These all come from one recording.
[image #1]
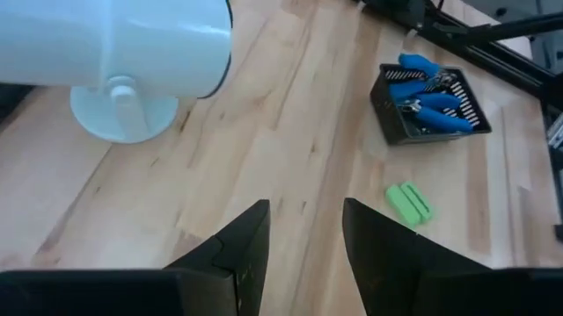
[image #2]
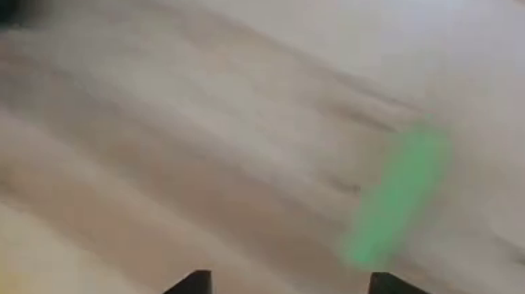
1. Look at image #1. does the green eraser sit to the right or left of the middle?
Right.
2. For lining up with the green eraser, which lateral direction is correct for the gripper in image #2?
Right.
